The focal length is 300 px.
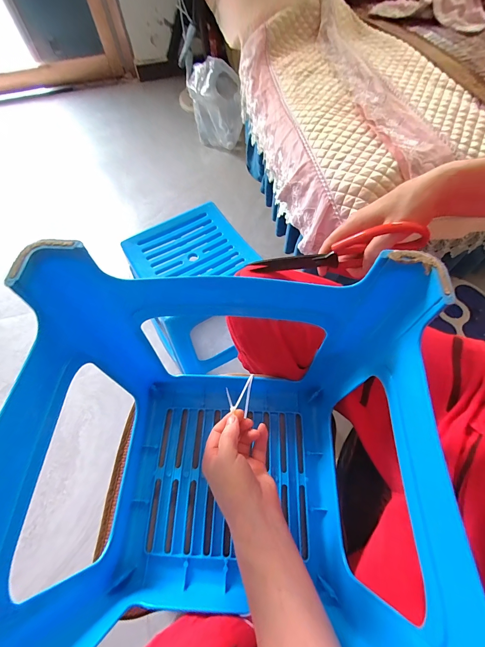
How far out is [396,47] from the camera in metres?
0.81

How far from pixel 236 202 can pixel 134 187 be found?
45.9 centimetres

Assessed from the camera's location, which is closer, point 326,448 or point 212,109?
point 326,448

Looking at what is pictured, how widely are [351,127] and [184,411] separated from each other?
0.70 m

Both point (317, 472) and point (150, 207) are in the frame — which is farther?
point (150, 207)

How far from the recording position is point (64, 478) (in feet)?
2.42

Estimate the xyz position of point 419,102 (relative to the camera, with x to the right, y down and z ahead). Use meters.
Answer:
(0.414, -0.516, 0.691)

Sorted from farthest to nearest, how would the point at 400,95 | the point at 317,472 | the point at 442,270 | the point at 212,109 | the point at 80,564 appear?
the point at 212,109 > the point at 400,95 > the point at 80,564 > the point at 317,472 > the point at 442,270

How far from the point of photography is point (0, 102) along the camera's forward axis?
1684mm

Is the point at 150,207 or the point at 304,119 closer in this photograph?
the point at 304,119

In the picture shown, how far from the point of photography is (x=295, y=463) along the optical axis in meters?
0.44

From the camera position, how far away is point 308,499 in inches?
16.60

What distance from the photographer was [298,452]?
445 mm

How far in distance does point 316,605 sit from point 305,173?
2.371ft

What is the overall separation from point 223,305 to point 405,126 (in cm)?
65.4

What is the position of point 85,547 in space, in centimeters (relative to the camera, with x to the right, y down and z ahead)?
(-35.1, 50.1, 66.0)

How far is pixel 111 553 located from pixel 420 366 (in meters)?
0.40

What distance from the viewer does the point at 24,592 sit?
2.070 feet

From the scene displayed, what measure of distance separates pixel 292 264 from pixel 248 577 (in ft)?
1.09

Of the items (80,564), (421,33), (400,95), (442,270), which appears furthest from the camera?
(421,33)

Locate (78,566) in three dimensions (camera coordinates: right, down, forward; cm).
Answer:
(-35.6, 52.6, 64.0)

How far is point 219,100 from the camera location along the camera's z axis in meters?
1.18

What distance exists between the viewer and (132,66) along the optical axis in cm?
175.8
